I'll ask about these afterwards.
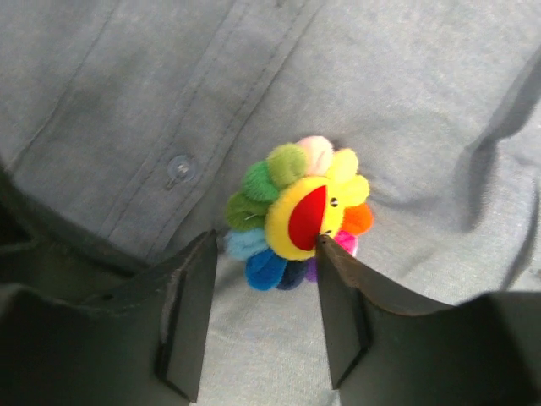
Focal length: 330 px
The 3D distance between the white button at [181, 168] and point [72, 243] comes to 6.2 centimetres.
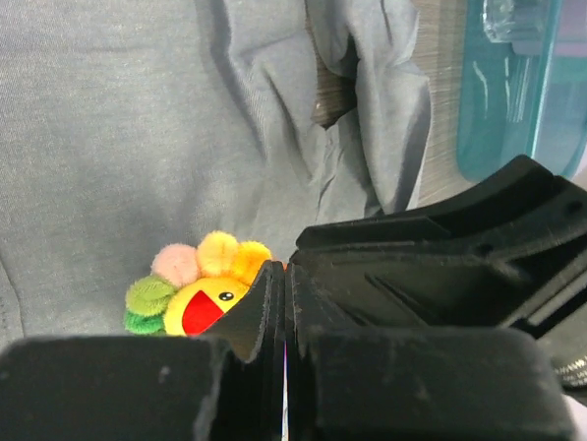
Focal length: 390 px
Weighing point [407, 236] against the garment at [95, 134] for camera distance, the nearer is the garment at [95, 134].
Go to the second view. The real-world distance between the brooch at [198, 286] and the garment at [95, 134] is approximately 7.7 centimetres.
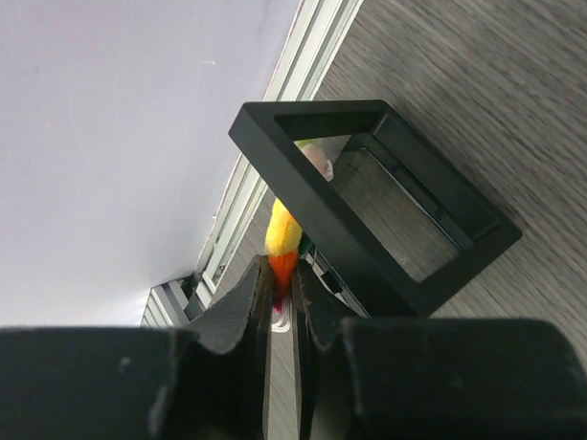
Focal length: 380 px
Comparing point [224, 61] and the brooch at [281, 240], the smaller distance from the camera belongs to the brooch at [281, 240].
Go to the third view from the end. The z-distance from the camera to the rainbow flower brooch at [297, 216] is 13.3 centimetres.
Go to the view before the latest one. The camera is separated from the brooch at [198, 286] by 14.9 centimetres.
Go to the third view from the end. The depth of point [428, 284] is 17.5 centimetres.
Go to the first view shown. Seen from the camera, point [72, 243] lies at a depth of 9.0 centimetres.
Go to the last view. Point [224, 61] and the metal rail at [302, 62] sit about 5.0 centimetres from each other.
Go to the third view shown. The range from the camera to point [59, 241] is 26.0 centimetres.
